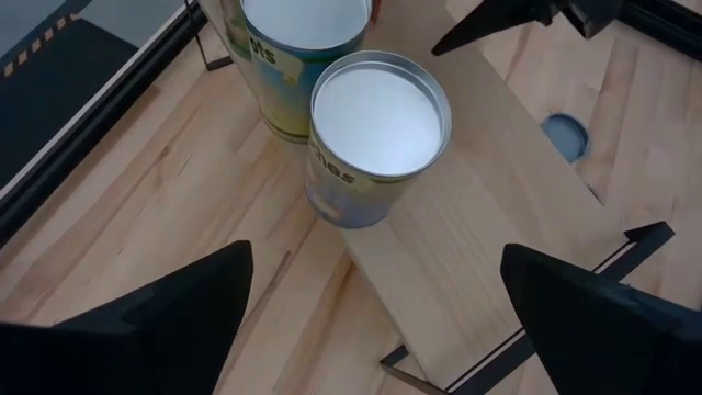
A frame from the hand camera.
Along the camera's viewing axis, pixel (242, 278) is 3.9 inches out.
Of pixel (70, 60) and pixel (563, 30), the one farther from the camera is pixel (70, 60).
Pixel (494, 99) sits 12.1 inches from the camera.
Seen from the camera, pixel (679, 113) lies at a depth of 21.2 inches.
Pixel (70, 60) lies at a distance from pixel (679, 113) of about 68.9 inches.
Pixel (246, 128) lies at roughly 16.4 inches from the camera.
